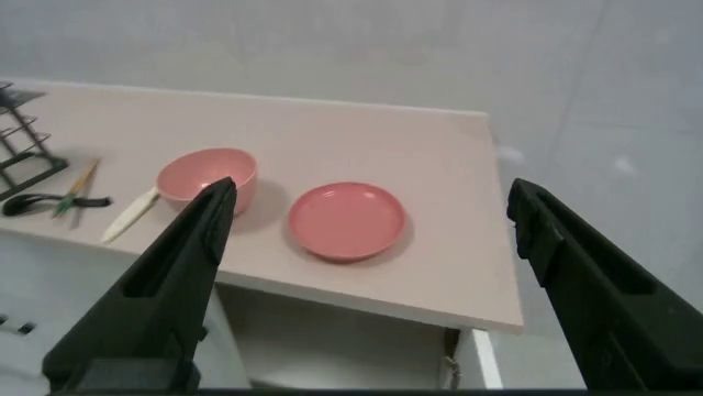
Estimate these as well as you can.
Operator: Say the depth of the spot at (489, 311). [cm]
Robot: 40.1 centimetres
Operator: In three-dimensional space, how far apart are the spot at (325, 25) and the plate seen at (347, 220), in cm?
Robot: 50.8 centimetres
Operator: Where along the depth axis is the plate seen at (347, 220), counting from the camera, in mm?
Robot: 538 millimetres
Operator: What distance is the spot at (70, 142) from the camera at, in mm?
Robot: 784 millimetres
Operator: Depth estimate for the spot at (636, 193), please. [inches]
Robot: 33.8 inches
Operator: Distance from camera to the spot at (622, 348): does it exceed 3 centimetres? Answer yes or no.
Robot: Yes
